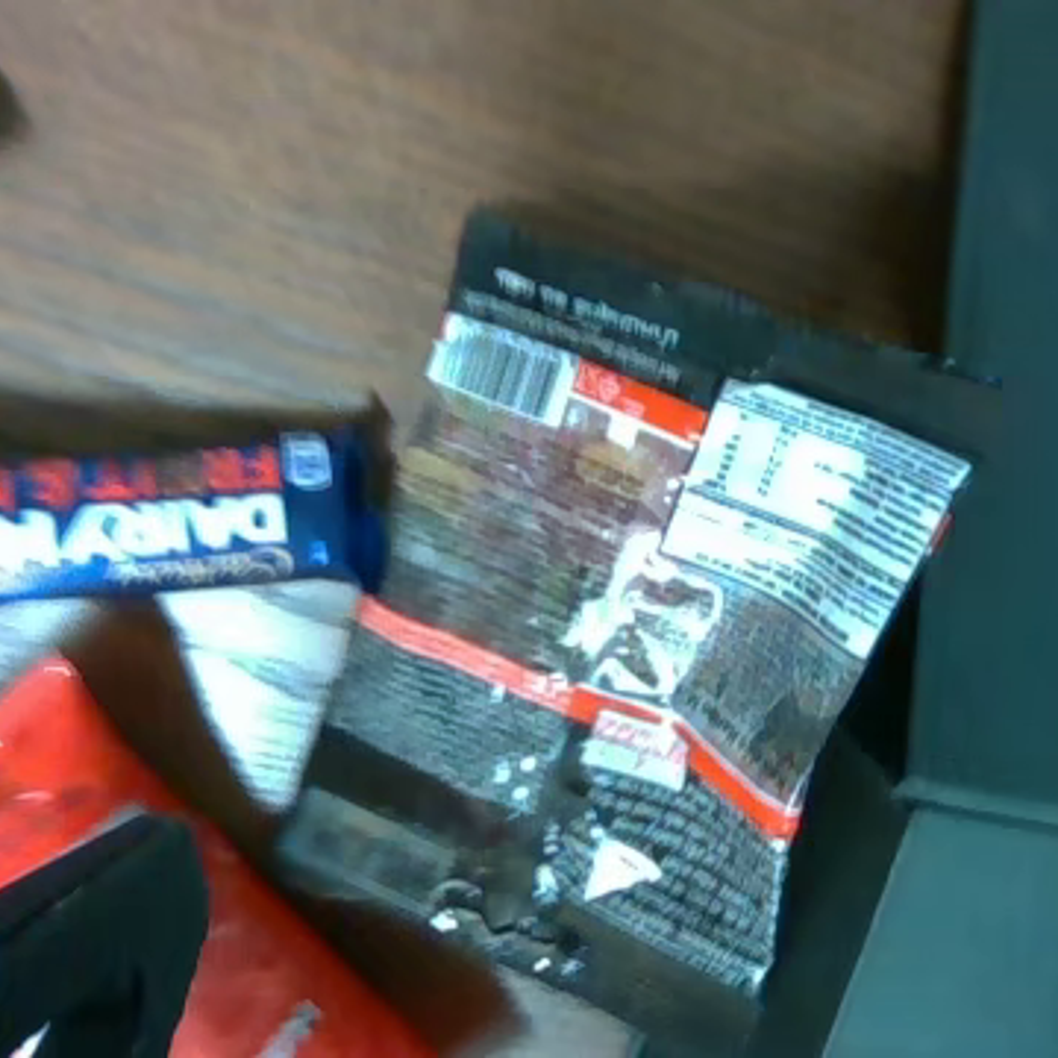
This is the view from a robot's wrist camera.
Prompt: What's the camera depth reading for the black packet at pixel 689,459?
Response: Depth: 0.193 m.

Prompt: Estimate the actual length of the black packet at pixel 689,459.
Response: Maybe 0.159 m.

Prompt: Does the black packet at pixel 689,459 measure less than 0.07 m from side to side? True or false?
Response: False.

